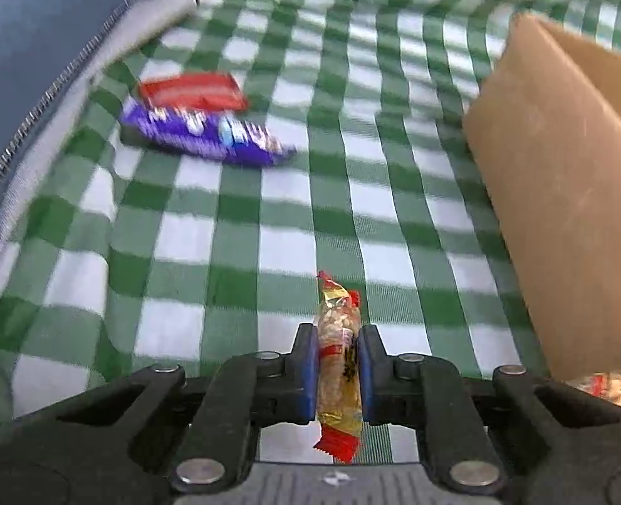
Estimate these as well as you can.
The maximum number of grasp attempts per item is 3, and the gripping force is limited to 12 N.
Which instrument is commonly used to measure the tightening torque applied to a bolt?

A torque wrench

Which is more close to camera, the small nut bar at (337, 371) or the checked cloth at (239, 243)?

The small nut bar

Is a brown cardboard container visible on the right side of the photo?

Yes, a brown cardboard container is visible on the right side.

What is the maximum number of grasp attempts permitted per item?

The maximum number of grasp attempts permitted per item is 3.

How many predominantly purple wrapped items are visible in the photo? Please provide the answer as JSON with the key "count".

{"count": 1}

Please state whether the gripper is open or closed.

The gripper is closed around a wrapped item.

